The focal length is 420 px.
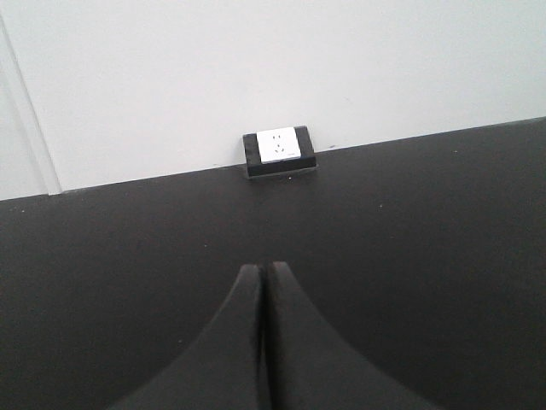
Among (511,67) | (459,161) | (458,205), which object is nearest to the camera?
(458,205)

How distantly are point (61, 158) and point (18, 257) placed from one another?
0.29m

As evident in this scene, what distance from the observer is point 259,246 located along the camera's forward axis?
61.2 cm

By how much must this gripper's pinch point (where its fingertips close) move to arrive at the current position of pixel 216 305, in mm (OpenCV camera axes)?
(-56, 110, 381)

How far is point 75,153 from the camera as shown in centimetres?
90.3

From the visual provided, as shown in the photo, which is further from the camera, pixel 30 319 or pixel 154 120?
pixel 154 120

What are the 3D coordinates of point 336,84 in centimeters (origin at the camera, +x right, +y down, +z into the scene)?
(15.6, -22.0, 89.9)

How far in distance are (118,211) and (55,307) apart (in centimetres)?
27.5

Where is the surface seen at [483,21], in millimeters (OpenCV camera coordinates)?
(454, -342, 875)

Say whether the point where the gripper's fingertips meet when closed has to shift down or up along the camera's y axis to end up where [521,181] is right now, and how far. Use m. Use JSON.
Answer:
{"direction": "up", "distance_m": 0.039}

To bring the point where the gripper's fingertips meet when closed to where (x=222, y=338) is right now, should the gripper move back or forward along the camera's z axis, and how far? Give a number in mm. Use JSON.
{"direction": "back", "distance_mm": 42}

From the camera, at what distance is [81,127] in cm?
88.3

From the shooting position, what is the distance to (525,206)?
2.033 ft

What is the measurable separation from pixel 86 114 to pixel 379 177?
60.2 cm

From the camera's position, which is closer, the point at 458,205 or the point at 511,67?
the point at 458,205

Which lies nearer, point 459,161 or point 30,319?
point 30,319

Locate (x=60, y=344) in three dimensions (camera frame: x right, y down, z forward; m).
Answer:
(-0.224, 0.174, 0.470)

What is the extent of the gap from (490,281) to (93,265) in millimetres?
525

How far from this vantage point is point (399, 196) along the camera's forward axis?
0.70 metres

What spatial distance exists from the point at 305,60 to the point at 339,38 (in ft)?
0.26

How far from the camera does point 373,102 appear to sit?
0.92m

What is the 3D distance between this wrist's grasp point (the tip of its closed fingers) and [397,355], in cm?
32.9

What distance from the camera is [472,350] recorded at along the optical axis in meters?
0.39

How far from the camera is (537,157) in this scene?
2.539 ft

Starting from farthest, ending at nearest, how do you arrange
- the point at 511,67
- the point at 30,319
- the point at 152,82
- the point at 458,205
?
the point at 511,67 > the point at 152,82 > the point at 458,205 > the point at 30,319

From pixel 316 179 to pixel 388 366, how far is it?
0.46 metres

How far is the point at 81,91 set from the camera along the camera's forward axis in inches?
33.71
